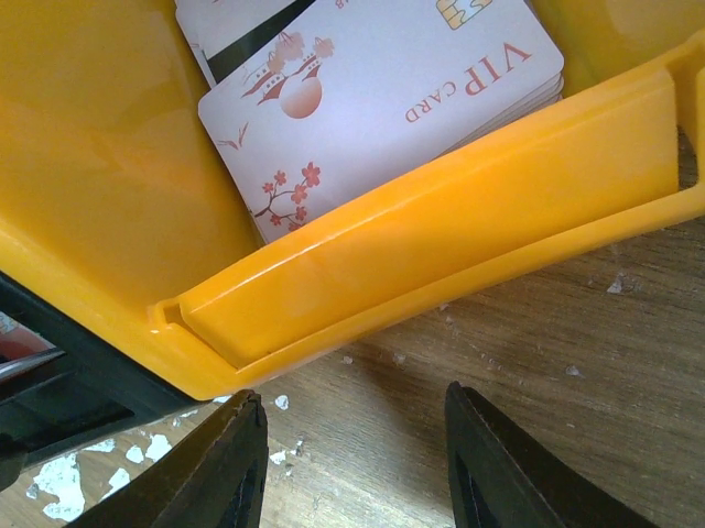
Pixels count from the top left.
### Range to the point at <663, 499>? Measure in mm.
90

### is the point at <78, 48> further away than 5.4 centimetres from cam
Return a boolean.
True

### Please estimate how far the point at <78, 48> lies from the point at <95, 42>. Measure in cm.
0.7

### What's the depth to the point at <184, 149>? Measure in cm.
10.4

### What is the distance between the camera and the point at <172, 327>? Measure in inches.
3.0

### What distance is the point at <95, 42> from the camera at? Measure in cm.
9.3

